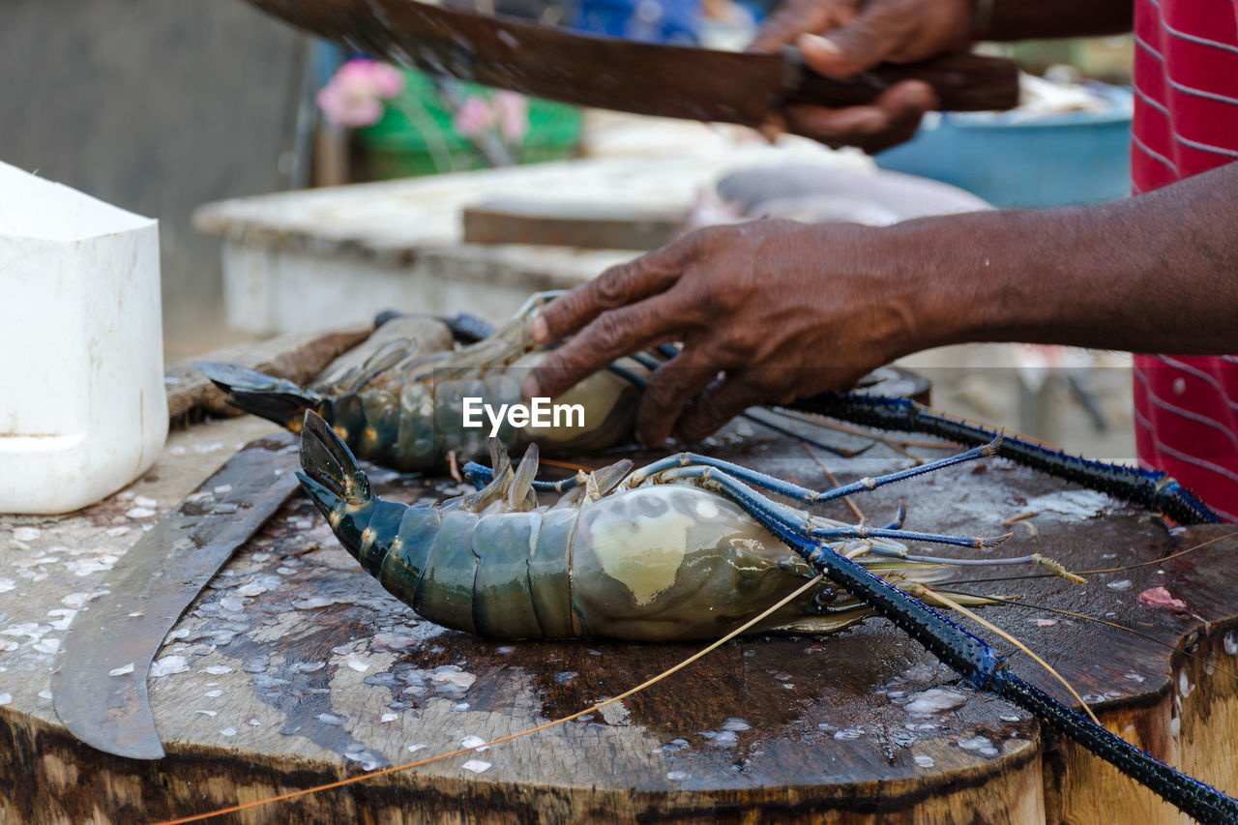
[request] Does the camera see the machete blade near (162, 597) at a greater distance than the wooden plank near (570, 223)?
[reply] no
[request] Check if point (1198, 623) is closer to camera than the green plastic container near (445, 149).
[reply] yes
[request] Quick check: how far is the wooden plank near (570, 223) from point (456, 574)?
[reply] Taking depth into account, the wooden plank near (570, 223) and point (456, 574) are 35.8 inches apart.
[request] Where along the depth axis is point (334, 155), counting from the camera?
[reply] The estimated depth of point (334, 155) from the camera is 109.1 inches.
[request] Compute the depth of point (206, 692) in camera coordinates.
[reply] The estimated depth of point (206, 692) from the camera is 32.7 inches.
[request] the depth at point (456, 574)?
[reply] The range from the camera to point (456, 574) is 33.8 inches.
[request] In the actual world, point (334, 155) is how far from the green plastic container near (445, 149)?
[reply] A straight line from point (334, 155) to the green plastic container near (445, 149) would be 7.3 inches long.
